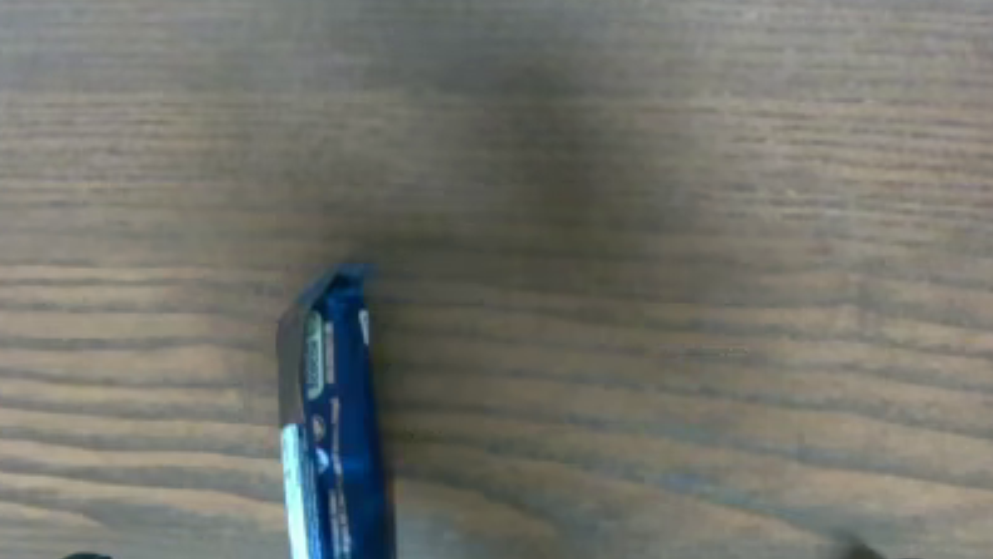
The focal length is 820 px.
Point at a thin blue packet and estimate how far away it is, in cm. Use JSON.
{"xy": [337, 487], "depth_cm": 21.3}
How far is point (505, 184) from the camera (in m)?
0.264
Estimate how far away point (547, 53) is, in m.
0.276
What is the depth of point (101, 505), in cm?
24.1
